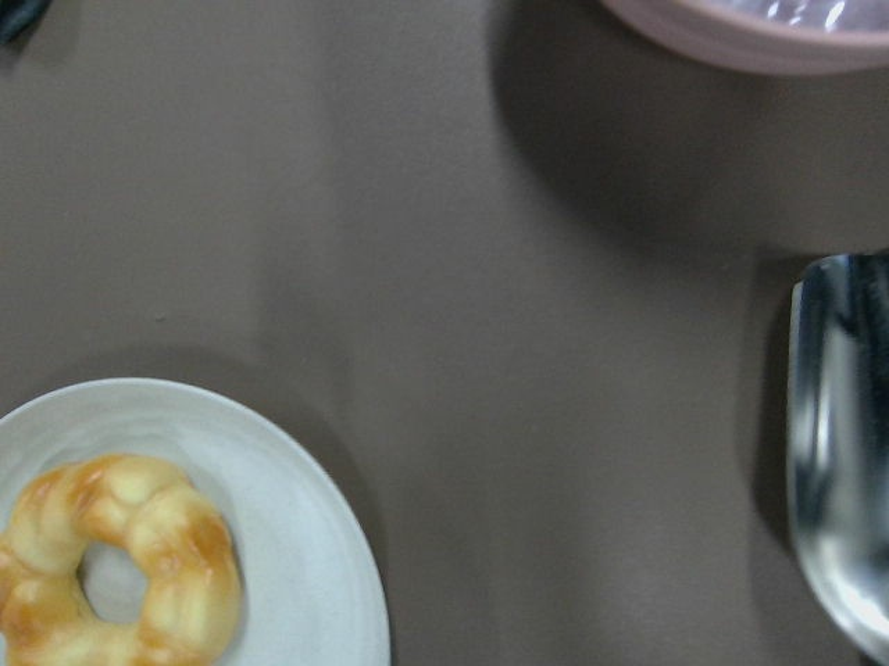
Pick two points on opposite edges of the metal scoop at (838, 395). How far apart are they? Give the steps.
Actual size ~ 13.1 cm
Edge pixels: (838, 255), (838, 625)
Size in the image = 625 - 255 = 370 px
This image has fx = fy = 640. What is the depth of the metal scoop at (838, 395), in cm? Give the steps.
Distance = focal length * actual size / size in the image = 640 * 13.1 / 370 = 22.7 cm
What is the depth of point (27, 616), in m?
0.26
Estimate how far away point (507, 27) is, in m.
0.27
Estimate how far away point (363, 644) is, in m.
0.26
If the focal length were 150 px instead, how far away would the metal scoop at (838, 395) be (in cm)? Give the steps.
Distance = focal length * actual size / size in the image = 150 * 13.1 / 370 = 5.3 cm
